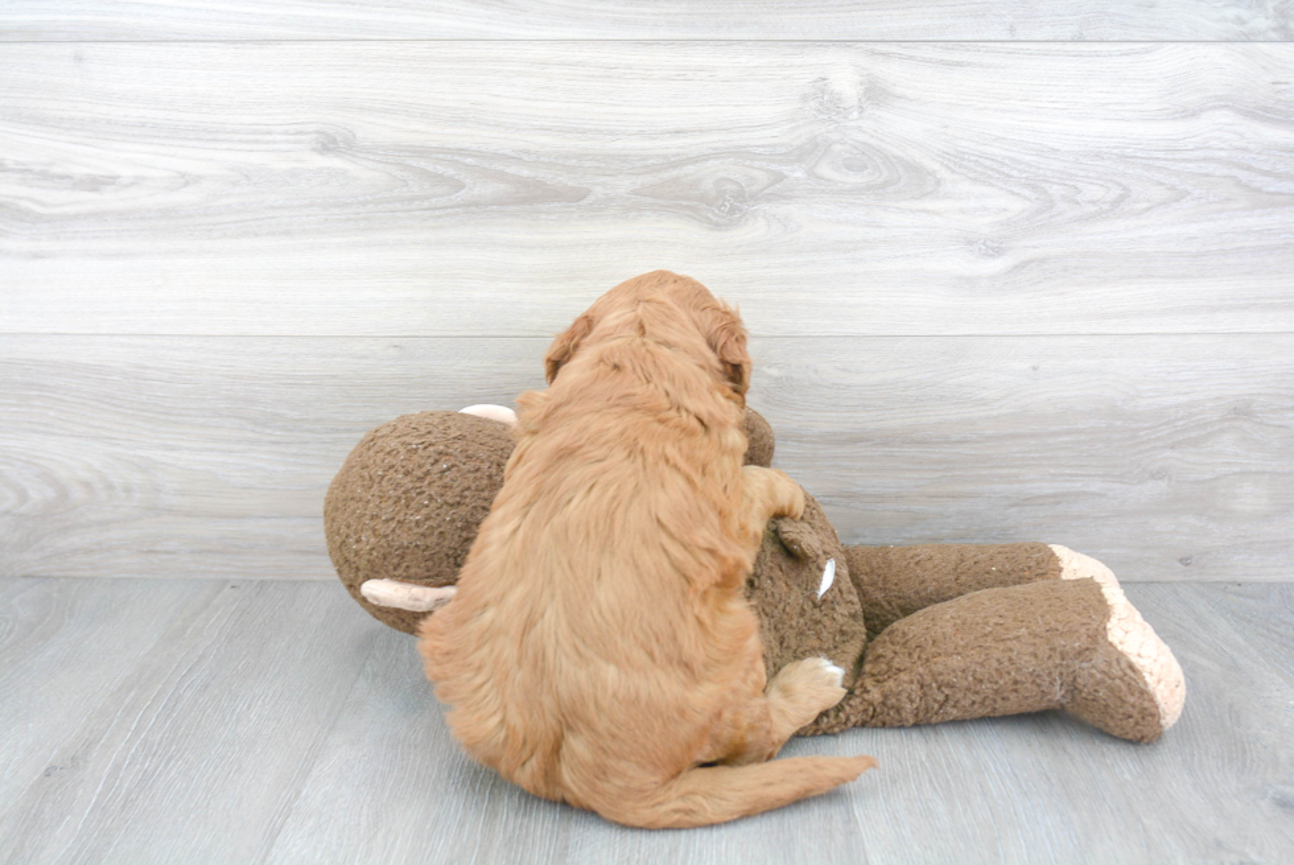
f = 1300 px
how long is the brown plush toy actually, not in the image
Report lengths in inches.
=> Around 18.9 in.
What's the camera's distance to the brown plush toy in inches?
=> Around 27.7 in.
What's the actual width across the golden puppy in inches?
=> Around 7.3 in.
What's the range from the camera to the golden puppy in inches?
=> Around 24.0 in.
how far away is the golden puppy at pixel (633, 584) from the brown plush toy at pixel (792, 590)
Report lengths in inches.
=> Around 5.0 in.
